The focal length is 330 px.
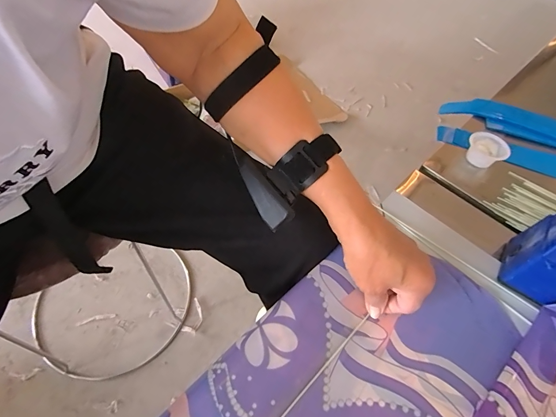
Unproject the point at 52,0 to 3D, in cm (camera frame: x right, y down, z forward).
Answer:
(-11.1, -10.2, 15.5)

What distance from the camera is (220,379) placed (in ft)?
0.97

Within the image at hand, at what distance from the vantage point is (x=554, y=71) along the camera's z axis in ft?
3.30

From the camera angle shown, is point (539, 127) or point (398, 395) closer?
point (398, 395)

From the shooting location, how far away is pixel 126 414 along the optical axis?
652 mm

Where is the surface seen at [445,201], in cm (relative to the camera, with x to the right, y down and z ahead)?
(22.7, -0.9, 45.2)

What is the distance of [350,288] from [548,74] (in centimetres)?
111.7

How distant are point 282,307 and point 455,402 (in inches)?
7.02

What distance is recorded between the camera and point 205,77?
27.5cm

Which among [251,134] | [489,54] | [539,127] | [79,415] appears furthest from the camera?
[489,54]

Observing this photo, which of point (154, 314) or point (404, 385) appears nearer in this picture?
point (404, 385)

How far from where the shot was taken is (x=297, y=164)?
0.926ft

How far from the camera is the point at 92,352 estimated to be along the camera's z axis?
0.70 metres

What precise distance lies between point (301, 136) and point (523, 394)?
0.995 feet

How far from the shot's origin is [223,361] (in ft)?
1.01

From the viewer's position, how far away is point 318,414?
28.9 centimetres

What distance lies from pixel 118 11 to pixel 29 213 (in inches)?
8.02

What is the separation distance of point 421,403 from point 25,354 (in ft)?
2.56

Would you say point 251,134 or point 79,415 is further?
point 79,415

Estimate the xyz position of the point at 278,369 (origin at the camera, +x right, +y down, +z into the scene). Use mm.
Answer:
(0, 149, 306)

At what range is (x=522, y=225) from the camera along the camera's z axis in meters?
0.43

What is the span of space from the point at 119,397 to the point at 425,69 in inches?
61.27

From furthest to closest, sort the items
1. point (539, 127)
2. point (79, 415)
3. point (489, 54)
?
1. point (489, 54)
2. point (79, 415)
3. point (539, 127)
